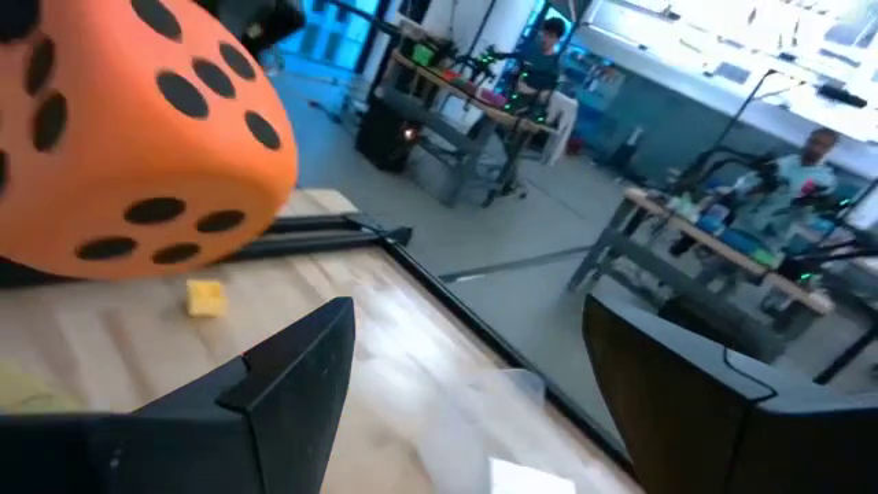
The lateral and vertical move bringing the gripper in line with the die seen at 147,143 is 3.5 inches left and 1.5 inches up.
Ignoring sideways offset, the die seen at 147,143 is ahead of the fingertips along the gripper's axis by 1.0 inches.
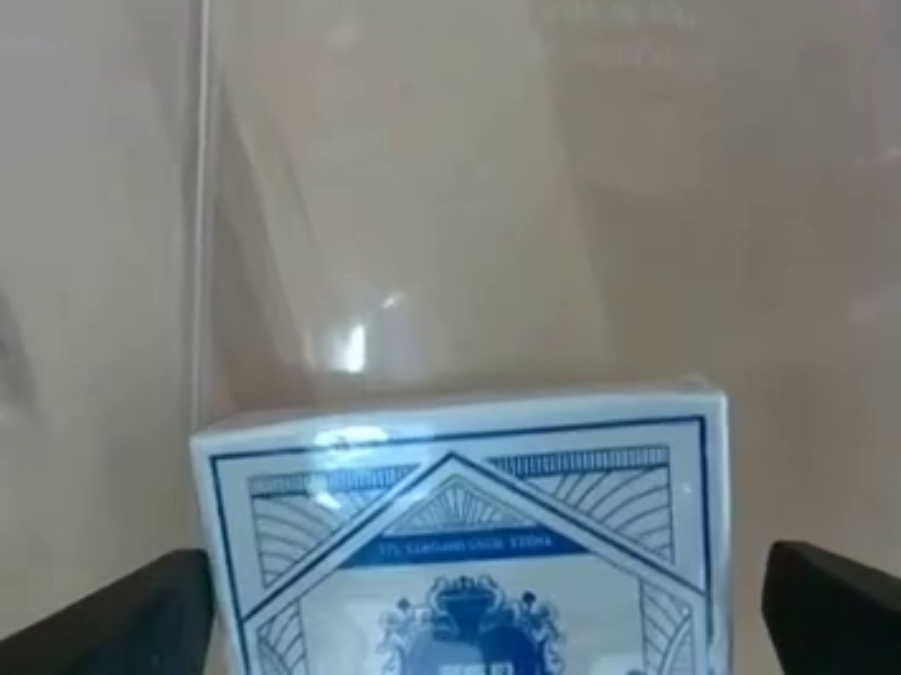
The lateral and vertical move bringing the gripper in line with the blue-and-white card pack seen at 470,546 is 0.2 inches left and 0.3 inches up.
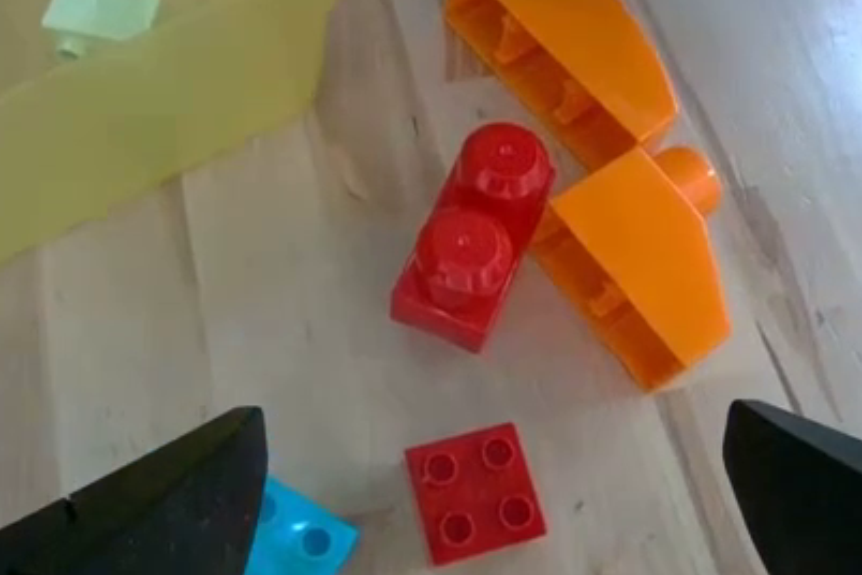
The lateral and vertical move bringing the gripper in line with the small blue brick seen at 305,539 is 1.8 inches left and 2.3 inches down.
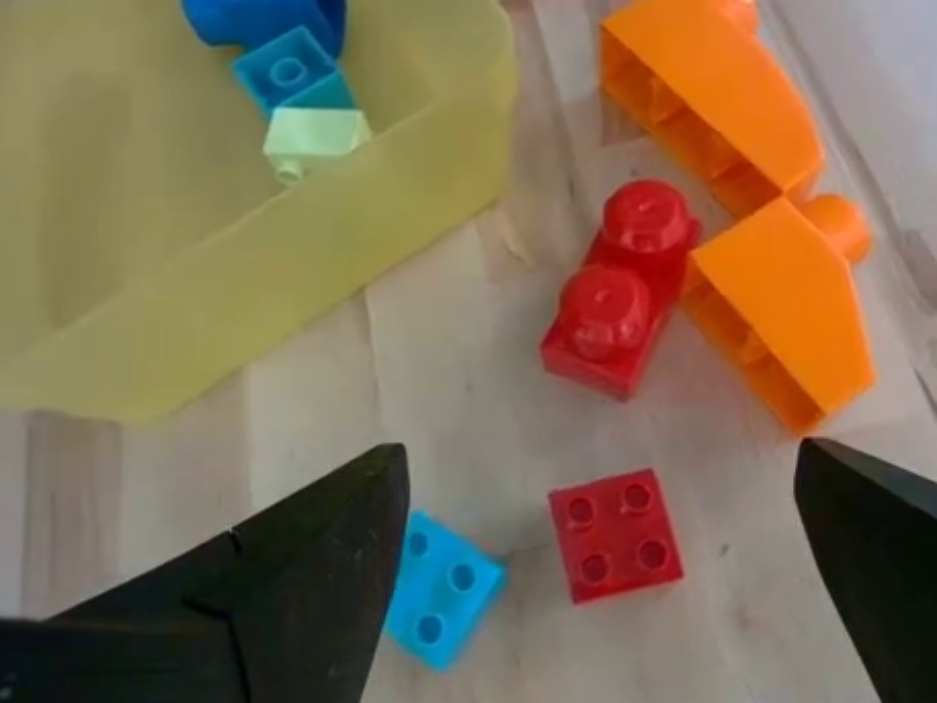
The lateral and vertical move bringing the gripper in line with the small blue brick seen at 450,576 is 1.5 inches left and 2.4 inches down.
